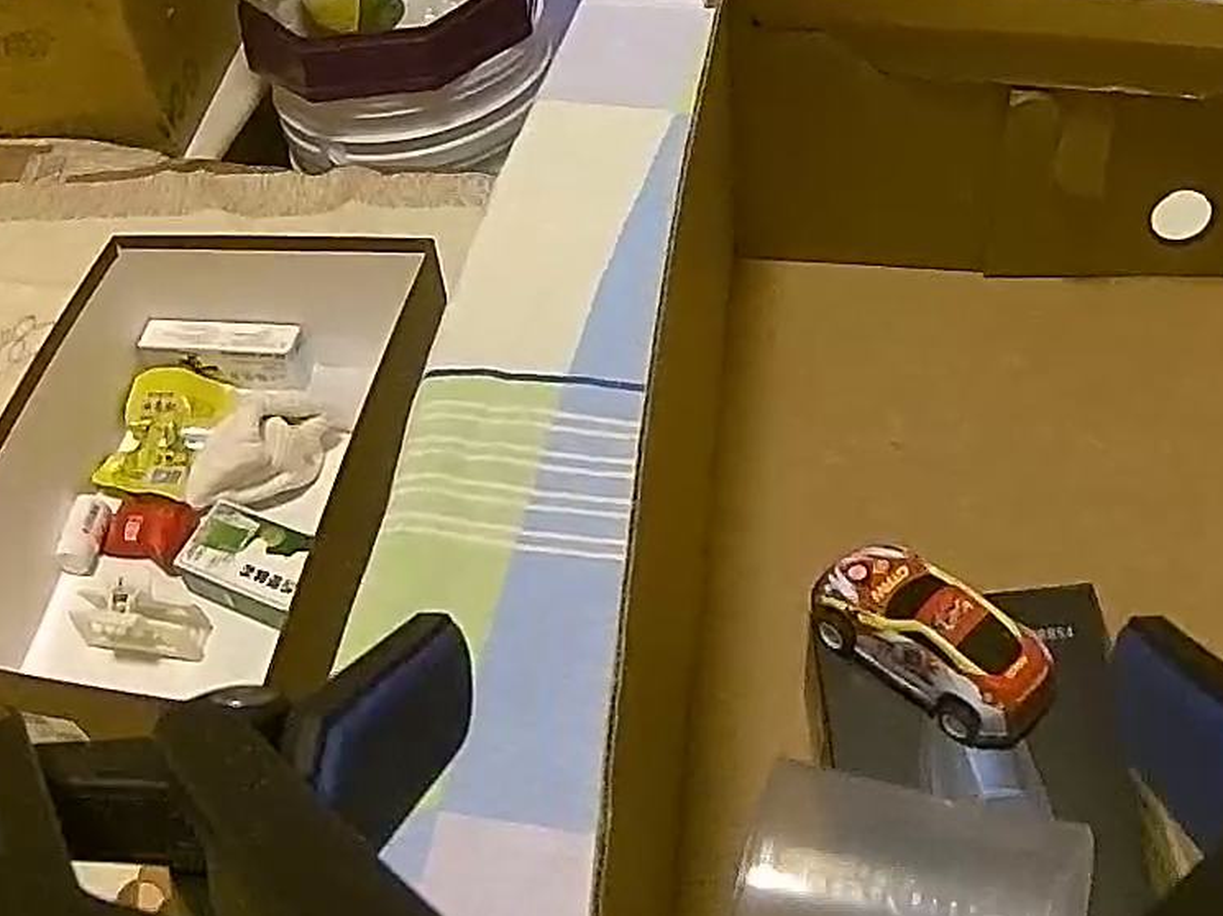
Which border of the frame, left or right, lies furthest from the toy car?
left
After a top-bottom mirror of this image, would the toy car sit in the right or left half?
right
